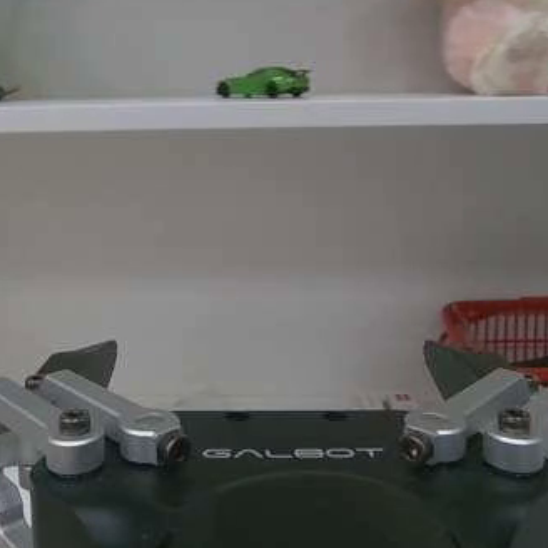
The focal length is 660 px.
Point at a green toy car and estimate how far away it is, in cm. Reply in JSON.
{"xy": [274, 81], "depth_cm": 51.7}
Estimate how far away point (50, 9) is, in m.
0.681
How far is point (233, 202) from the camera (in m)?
0.715
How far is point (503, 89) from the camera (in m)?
0.486
